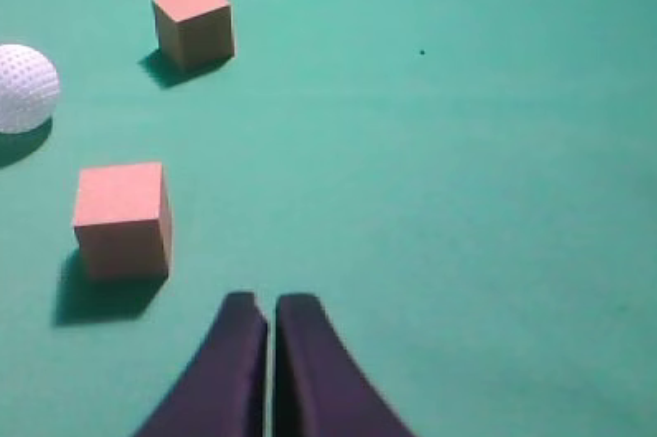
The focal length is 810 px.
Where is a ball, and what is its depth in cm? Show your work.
Pixel: (15, 88)
Edge pixels: (14, 45), (14, 134)
Span in pixels = 134 - 45 = 89 px
Physical span ≈ 3.9 cm
Distance from the camera = focal length · physical span / span in pixels = 810 · 3.9 / 89 = 35.5 cm
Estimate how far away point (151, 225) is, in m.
0.280
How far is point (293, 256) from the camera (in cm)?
30.1
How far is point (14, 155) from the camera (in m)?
0.360
